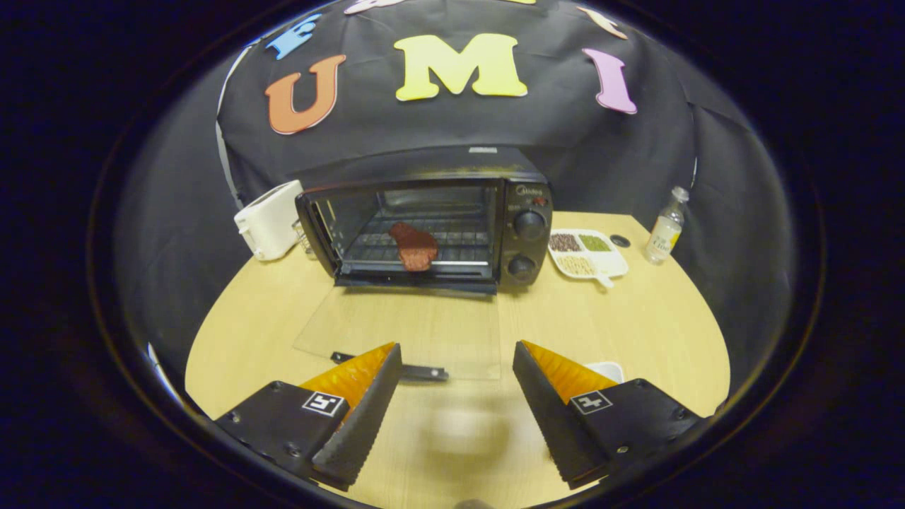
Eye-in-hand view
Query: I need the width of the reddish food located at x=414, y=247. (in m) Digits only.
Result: 0.060
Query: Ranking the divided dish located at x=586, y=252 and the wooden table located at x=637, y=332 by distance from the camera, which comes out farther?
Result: divided dish
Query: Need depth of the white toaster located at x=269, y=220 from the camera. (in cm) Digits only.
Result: 38.9
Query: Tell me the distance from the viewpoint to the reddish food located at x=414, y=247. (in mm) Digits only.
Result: 340
